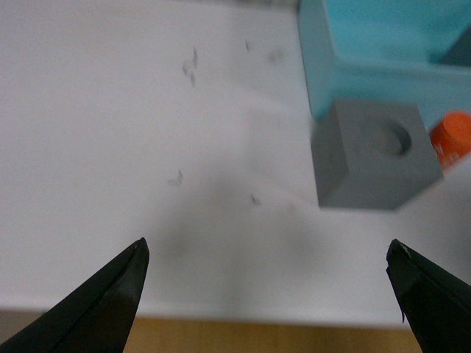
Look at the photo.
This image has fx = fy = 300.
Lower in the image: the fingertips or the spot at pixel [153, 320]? The spot at pixel [153, 320] is lower in the image.
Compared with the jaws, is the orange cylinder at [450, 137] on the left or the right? Hmm, right.
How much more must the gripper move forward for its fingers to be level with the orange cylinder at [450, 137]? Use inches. Still 8in.
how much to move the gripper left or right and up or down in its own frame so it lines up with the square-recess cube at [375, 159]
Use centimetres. The gripper should go 12cm right and 5cm down.
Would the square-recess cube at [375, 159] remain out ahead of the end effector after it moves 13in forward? nope
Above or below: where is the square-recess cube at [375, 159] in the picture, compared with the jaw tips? The square-recess cube at [375, 159] appears above the jaw tips in the picture.
